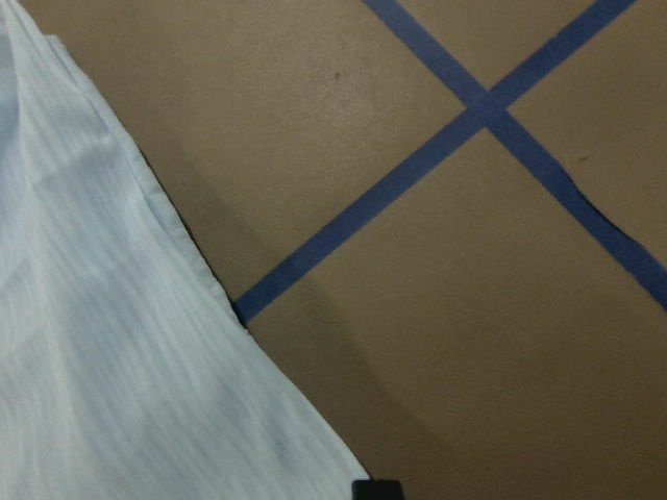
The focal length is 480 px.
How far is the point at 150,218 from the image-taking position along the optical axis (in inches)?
7.51

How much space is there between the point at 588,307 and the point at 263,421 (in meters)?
0.122

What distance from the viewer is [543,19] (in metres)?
0.187

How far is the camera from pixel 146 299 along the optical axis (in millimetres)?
186

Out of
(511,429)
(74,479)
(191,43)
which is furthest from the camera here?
(191,43)

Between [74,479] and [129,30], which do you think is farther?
[129,30]

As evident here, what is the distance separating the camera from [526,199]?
177 millimetres

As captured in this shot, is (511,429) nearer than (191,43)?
Yes

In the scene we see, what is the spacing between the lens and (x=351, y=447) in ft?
0.573

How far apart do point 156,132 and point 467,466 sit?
0.601 feet

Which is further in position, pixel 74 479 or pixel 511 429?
pixel 74 479

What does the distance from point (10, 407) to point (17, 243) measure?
7.1 cm

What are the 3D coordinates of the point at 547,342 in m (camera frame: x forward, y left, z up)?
(0.168, -0.074, -0.033)

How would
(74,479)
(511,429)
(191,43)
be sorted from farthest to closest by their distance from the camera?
(191,43) → (74,479) → (511,429)

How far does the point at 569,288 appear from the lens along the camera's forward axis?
0.170 metres

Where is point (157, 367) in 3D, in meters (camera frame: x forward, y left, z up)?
(0.180, 0.066, -0.044)

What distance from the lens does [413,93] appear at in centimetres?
19.3

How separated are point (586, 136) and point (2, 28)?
0.851 feet

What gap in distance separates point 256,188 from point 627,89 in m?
0.146

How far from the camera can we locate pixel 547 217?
0.574 feet

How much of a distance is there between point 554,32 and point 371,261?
0.113 metres

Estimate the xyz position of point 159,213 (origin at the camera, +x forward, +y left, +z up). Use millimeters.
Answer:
(190, 69, 14)

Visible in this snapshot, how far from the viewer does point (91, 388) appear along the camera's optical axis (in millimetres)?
191
